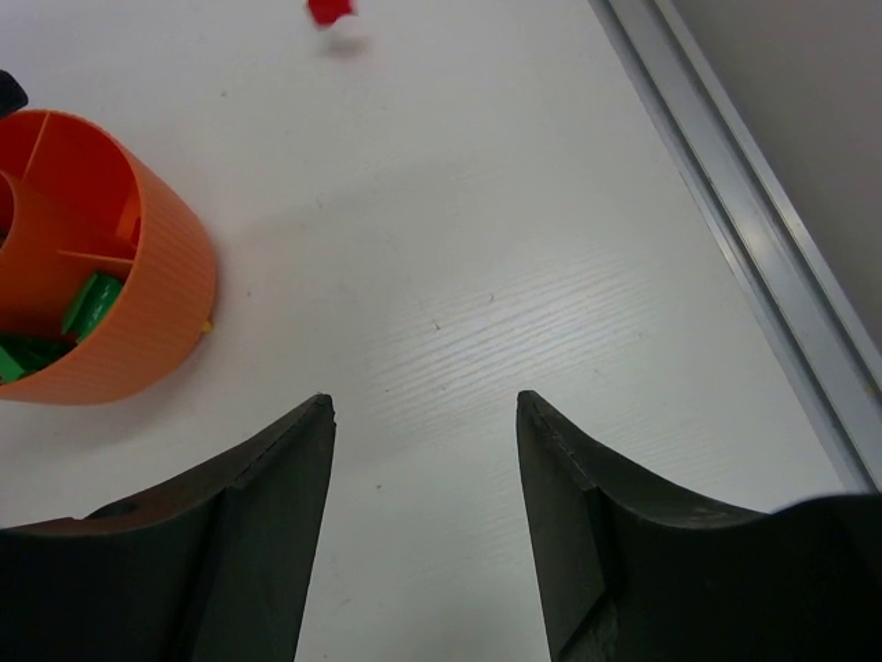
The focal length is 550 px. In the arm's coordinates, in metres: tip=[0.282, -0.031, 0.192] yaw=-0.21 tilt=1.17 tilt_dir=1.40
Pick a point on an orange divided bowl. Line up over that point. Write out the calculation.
Orange divided bowl: at (87, 210)
Where the gripper would land: (467, 453)
Error right in the image ≈ -0.211 m
Error up in the image ≈ 0.136 m
Image right, in the arm's axes = (cos(yaw), sin(yaw)) = (cos(-0.21), sin(-0.21)) = (0.978, -0.208)
Image up, in the arm's axes = (-sin(yaw), cos(yaw)) = (0.208, 0.978)
Move = error right × image right + error up × image up = -0.211 × (0.978, -0.208) + 0.136 × (0.208, 0.978) = (-0.178, 0.177) m
Target = tip + move = (0.282, -0.031) + (-0.178, 0.177) = (0.104, 0.146) m
Distance to move = √((-0.178)² + 0.177²) = 0.251 m
Already lined up (within 0.02 m)? 0.251 ≥ 0.02, so no
